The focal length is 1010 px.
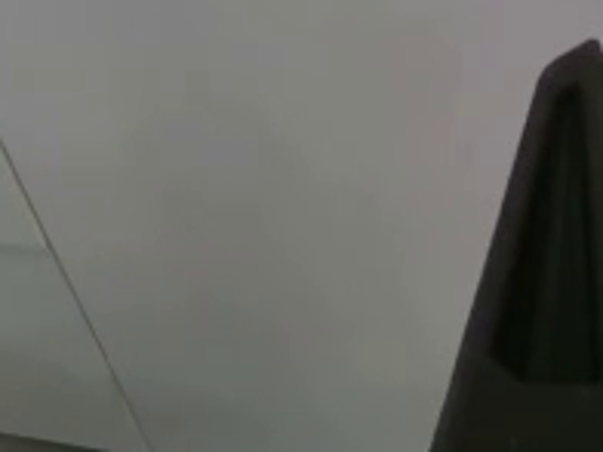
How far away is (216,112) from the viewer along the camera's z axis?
0.452 meters

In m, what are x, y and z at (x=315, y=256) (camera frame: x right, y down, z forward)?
(0.009, 0.015, 0.502)

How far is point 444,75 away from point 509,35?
0.117 ft

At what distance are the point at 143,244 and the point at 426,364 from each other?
0.155m

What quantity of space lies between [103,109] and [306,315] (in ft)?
0.479

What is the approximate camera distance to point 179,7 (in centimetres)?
41.6

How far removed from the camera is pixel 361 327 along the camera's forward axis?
53.0 cm

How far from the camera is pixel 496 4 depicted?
35.3 centimetres

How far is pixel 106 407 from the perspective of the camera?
694 millimetres

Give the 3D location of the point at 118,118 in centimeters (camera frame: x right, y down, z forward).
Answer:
(-7.8, -4.9, 48.1)

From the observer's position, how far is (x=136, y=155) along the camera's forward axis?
495 millimetres

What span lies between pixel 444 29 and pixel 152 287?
0.850 feet

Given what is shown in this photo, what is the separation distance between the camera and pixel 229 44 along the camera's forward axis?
420 millimetres

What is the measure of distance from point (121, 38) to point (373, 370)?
0.222 m

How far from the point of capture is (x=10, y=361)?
69.0 centimetres

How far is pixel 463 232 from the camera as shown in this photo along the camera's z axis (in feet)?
1.476

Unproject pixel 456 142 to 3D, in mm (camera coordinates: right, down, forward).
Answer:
(63, -33, 411)

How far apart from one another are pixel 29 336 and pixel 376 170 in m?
0.298
